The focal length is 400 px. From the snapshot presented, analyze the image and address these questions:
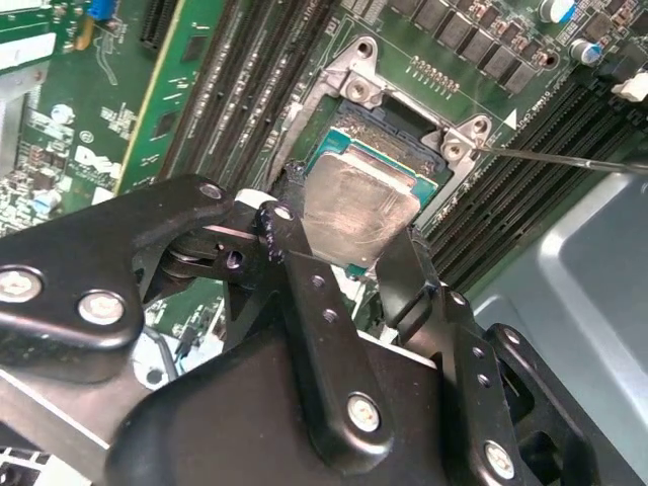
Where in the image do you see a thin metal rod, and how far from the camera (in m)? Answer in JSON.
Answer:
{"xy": [567, 160], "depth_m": 0.121}

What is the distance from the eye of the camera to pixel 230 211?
107 mm

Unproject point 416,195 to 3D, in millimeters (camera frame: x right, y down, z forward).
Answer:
(34, -16, 145)

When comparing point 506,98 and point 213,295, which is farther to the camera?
point 213,295

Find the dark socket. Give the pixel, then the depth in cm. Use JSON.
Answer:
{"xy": [390, 127], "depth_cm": 16.0}

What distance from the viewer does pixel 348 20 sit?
141 mm

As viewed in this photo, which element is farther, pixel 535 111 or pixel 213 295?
pixel 213 295

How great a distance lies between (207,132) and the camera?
163 millimetres

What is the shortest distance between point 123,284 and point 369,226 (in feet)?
0.32

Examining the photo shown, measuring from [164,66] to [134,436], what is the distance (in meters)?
0.11

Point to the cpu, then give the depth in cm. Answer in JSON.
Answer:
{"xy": [359, 208], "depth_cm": 14.5}

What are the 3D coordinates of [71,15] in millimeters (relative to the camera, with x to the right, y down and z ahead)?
(-78, -70, 124)

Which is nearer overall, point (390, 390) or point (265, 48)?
point (390, 390)

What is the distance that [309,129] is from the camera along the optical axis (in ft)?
0.54

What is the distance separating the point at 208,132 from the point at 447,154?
97mm

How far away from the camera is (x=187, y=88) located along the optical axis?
14.8 cm

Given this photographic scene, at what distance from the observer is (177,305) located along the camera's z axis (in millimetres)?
224

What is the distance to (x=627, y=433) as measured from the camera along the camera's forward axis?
0.417 feet

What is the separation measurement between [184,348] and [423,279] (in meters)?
0.15

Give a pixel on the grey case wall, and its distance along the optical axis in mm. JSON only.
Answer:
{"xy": [588, 285], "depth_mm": 165}

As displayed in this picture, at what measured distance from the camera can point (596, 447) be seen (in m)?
0.09
